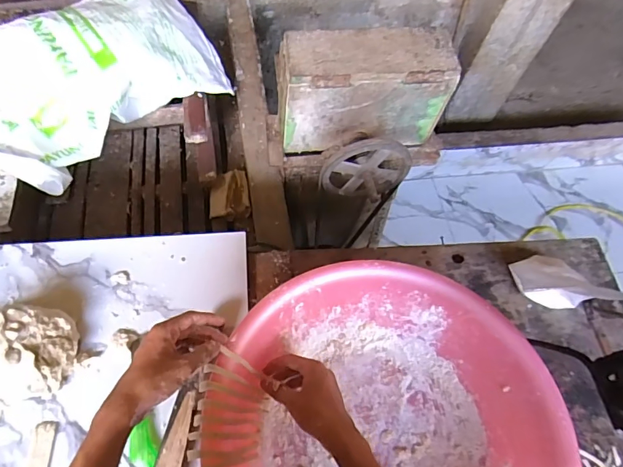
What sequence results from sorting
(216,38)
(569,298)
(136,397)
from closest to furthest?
(136,397)
(569,298)
(216,38)

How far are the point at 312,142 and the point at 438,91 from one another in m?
0.288

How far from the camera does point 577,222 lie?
1.877 m

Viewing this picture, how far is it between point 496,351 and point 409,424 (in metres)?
0.156

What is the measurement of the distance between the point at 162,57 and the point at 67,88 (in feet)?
0.737

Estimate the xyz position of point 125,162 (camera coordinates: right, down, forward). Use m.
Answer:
(-0.553, -0.210, 1.262)

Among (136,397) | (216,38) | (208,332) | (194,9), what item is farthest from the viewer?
(216,38)

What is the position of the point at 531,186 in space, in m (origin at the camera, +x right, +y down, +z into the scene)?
(0.939, -0.202, 1.968)

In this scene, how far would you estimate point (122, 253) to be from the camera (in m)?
0.700

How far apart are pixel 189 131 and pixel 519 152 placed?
4.637 feet

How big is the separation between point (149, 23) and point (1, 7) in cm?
65.7

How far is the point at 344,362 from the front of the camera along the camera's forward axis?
2.146ft

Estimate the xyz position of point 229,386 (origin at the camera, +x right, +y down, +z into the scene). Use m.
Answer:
(-0.101, 0.188, 0.533)

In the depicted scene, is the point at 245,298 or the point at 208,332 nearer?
the point at 208,332

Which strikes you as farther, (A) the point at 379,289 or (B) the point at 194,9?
(B) the point at 194,9

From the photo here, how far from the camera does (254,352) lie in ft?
1.886

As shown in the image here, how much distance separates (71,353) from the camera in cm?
59.8

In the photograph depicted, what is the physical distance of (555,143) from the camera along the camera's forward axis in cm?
186.9

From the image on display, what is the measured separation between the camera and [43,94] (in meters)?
0.972

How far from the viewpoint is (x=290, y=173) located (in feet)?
3.477

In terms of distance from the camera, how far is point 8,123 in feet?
3.184

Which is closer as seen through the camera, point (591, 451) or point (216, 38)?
point (591, 451)

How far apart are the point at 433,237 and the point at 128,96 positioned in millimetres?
1216
